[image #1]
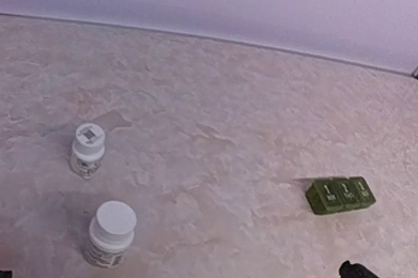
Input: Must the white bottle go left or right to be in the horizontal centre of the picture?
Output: right
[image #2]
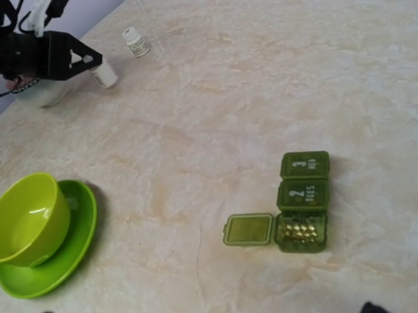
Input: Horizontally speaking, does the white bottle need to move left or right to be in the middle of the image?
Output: right
